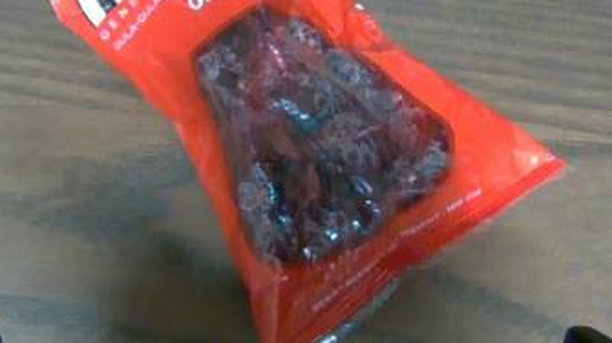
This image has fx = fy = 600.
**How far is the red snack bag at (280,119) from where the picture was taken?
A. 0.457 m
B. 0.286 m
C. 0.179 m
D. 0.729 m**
C. 0.179 m

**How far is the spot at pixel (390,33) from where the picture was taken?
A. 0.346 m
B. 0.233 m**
B. 0.233 m

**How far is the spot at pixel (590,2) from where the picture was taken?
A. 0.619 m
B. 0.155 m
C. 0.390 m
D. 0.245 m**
D. 0.245 m

